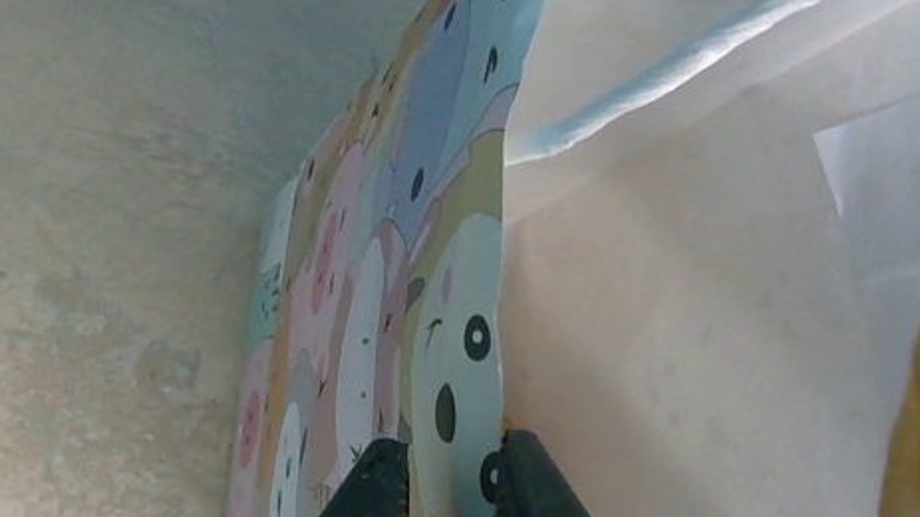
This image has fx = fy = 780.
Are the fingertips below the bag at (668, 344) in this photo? yes
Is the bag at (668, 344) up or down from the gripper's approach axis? down
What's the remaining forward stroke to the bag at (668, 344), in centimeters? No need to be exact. 14 cm
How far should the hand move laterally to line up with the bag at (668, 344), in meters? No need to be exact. right 0.07 m
